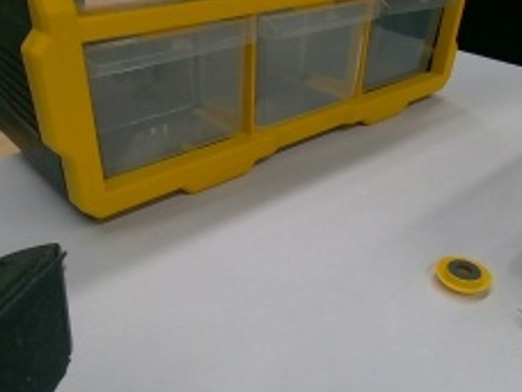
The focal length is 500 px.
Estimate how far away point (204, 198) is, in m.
0.34
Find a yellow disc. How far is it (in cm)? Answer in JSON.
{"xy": [463, 273], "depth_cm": 26.8}
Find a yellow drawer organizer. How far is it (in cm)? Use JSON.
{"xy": [170, 65], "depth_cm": 29.8}
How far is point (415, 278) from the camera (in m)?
0.27
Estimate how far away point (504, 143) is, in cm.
41.7
